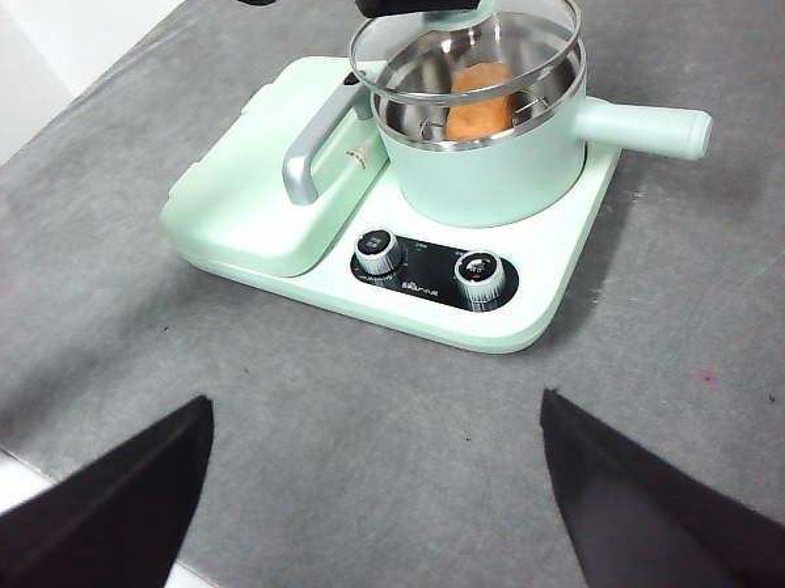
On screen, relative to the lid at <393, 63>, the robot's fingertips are lower.
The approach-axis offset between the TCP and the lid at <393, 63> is 14.5 inches.
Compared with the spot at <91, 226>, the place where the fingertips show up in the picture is lower.
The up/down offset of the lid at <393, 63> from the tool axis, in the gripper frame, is 2.3 inches up.
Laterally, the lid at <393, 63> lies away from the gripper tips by 0.5 inches to the right.
